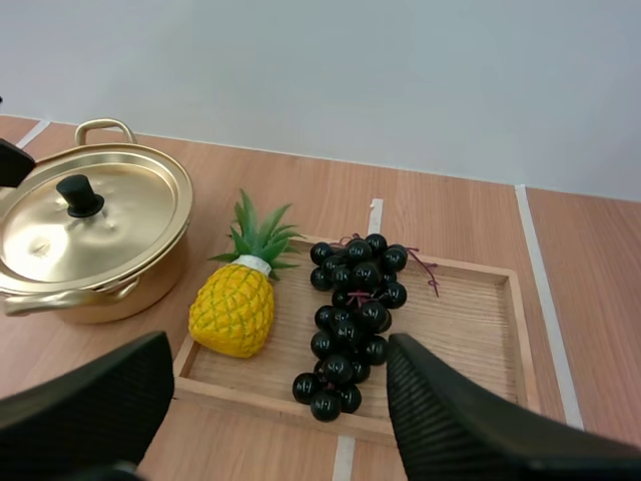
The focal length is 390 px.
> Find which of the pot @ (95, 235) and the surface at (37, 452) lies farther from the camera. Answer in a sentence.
For the pot @ (95, 235) versus the surface at (37, 452), the deeper object is the pot @ (95, 235).
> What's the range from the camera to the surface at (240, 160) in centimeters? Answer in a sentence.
The surface at (240, 160) has a depth from the camera of 47.5cm.
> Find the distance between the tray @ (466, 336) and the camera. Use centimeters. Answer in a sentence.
Along the camera's viewing axis, the tray @ (466, 336) is 32.1cm out.
